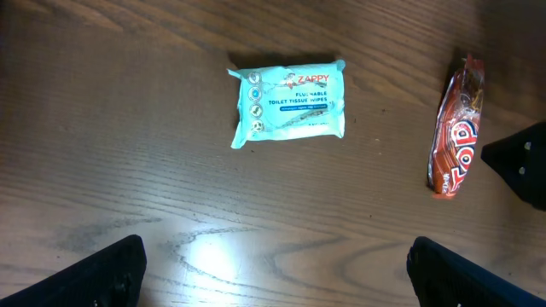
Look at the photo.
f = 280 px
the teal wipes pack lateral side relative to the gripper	right
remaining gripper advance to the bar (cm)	24.5
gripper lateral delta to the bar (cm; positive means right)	22.4
